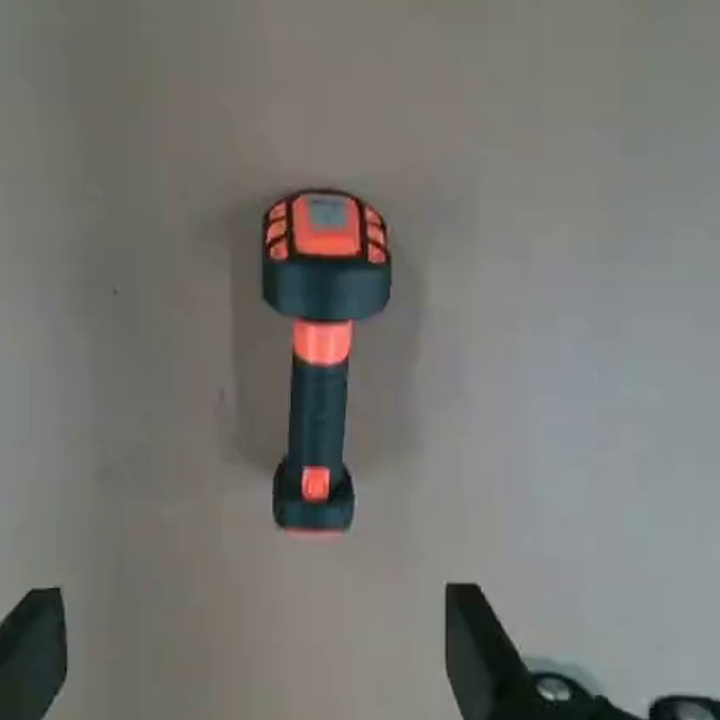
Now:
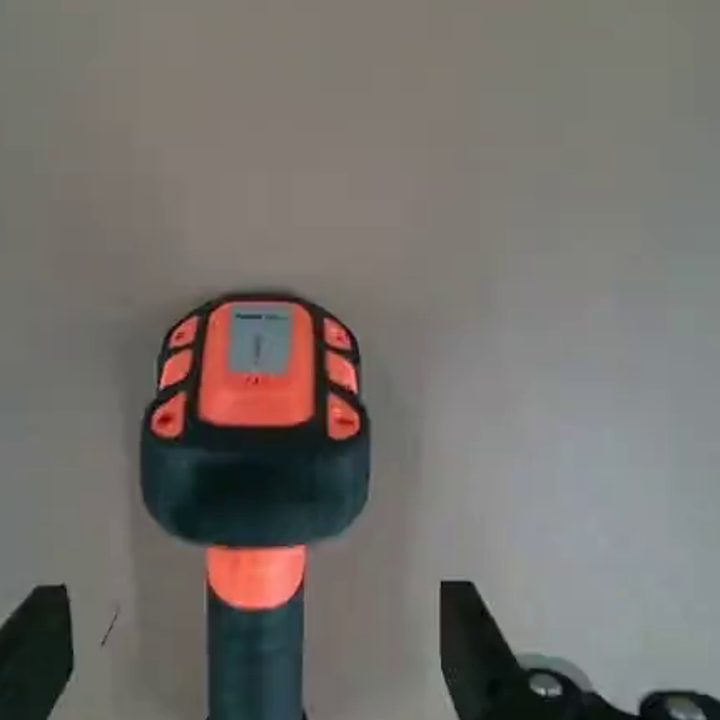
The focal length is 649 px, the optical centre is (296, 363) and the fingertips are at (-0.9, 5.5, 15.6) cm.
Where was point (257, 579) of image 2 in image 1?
[322, 344]
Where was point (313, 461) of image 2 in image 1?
[358, 272]
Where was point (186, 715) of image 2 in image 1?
[265, 463]
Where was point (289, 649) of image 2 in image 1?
[339, 394]
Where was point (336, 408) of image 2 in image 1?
[373, 250]
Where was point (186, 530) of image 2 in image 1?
[287, 309]
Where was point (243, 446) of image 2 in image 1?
[320, 263]
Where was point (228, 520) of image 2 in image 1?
[309, 303]
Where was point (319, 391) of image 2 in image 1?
[363, 240]
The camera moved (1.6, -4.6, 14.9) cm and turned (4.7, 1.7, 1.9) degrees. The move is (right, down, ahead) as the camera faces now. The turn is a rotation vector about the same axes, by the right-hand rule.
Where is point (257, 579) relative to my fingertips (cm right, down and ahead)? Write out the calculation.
Same point in image 1: (322, 344)
Lens distortion: small
Without the rotation = (322, 344) rotated by (-4.7, -1.7, -1.9) degrees = (303, 397)
Shift in y = 397 - 579 = -182 px
Pixels from centre = 397 - 363 = 34 px
Depth = (focal length · move down - pixels from centre · move ahead) / shift = (649 · (-4.6) - 34 · 14.9) / (-182) = (-2985.4 - 506.6) / (-182) = -3492 / (-182) = 19.2 cm
Right of the camera = (x - centre x) · depth / focal length = (257 - 296) · 19.2 / 649 = -1.2 cm
Down from the camera = (y - centre y) · depth / focal length = (579 - 363) · 19.2 / 649 = 6.4 cm
From the fingertips = (right, down, depth) - fingertips = (-1.2, 6.4, 19.2) - (-0.9, 5.5, 15.6) = (-0.3, 0.9, 3.6) cm
Between the fingers? no
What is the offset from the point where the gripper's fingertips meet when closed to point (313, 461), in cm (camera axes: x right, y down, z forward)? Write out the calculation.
Same point in image 1: (358, 272)
Lens distortion: small
Without the rotation = (358, 272) rotated by (-4.7, -1.7, -1.9) degrees = (336, 324)
Shift in y = 324 - 461 = -137 px
Pixels from centre = 324 - 363 = -39 px
Depth = (focal length · move down - pixels from centre · move ahead) / shift = (649 · (-4.6) - (-39) · 14.9) / (-137) = (-2985.4 - (-581.1)) / (-137) = -2404.3 / (-137) = 17.5 cm
Right of the camera = (x - centre x) · depth / focal length = (313 - 296) · 17.5 / 649 = 0.5 cm
Down from the camera = (y - centre y) · depth / focal length = (461 - 363) · 17.5 / 649 = 2.6 cm
From the fingertips = (right, down, depth) - fingertips = (0.5, 2.6, 17.5) - (-0.9, 5.5, 15.6) = (1.4, -2.9, 1.9) cm
Between the fingers? no
